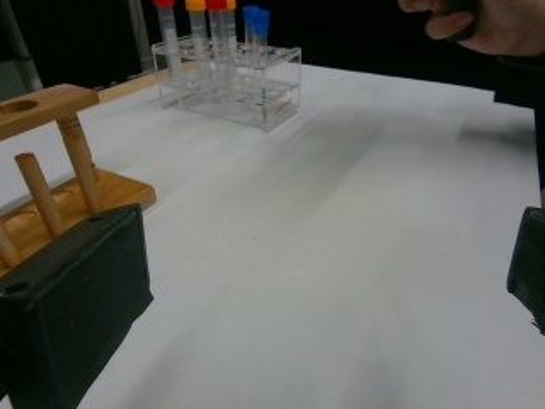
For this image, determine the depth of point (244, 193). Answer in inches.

12.2 in

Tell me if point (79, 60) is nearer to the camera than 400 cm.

yes

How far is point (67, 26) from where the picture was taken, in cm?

213.2 cm

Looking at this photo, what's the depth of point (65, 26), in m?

2.121 m

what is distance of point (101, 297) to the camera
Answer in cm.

7.3 cm

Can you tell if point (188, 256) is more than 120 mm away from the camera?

yes

